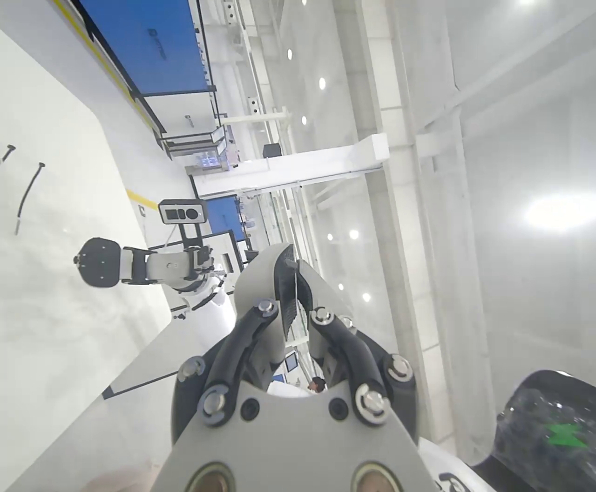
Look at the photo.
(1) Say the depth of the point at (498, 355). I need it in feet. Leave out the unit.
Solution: 8.9
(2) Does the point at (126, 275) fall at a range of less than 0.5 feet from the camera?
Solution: No.
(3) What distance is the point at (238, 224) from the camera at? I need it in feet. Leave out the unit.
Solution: 11.3
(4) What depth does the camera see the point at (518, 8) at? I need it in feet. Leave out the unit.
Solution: 6.3
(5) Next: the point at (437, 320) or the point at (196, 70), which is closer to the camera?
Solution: point at (196, 70)
